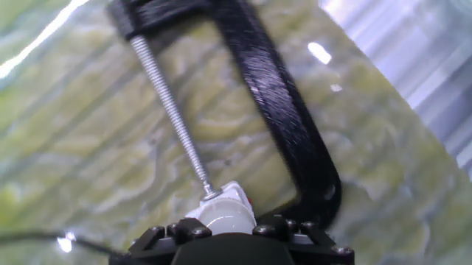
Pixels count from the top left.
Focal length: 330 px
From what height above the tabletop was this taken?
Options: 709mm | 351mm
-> 351mm
